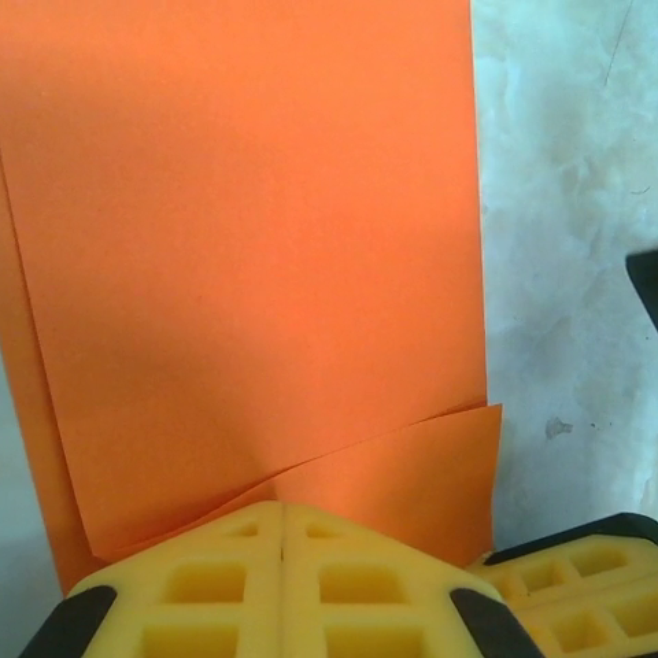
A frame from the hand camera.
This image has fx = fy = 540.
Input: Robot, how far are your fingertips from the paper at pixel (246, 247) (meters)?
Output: Roughly 0.049 m
